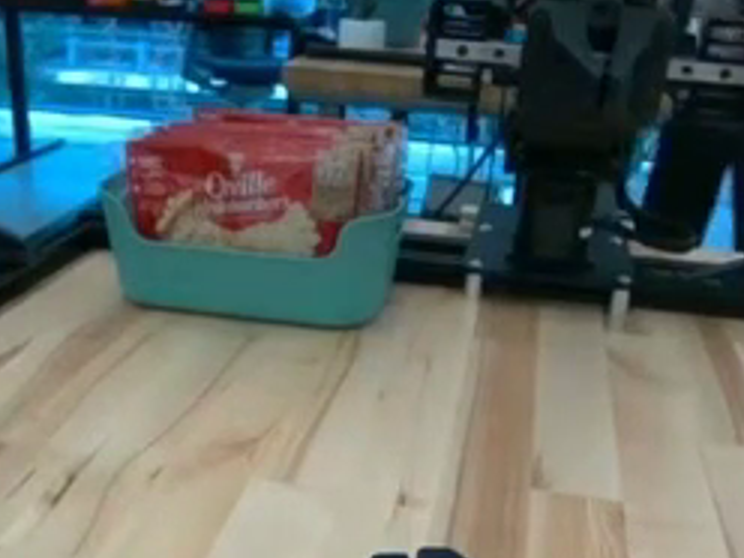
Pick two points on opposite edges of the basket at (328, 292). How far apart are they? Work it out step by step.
Real span ≈ 19.0 cm
Edge pixels: (109, 239), (392, 272)
Span in the image = √((392 - 109)² + (272 - 239)²) = 285 px
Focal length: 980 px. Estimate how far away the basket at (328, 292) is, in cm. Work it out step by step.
Depth = focal length · real span / span in the image = 980 · 19.0 / 285 = 65.3 cm
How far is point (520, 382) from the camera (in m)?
0.589
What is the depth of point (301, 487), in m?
0.465
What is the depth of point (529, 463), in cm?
49.5
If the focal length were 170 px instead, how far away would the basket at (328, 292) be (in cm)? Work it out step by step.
Depth = focal length · real span / span in the image = 170 · 19.0 / 285 = 11.3 cm
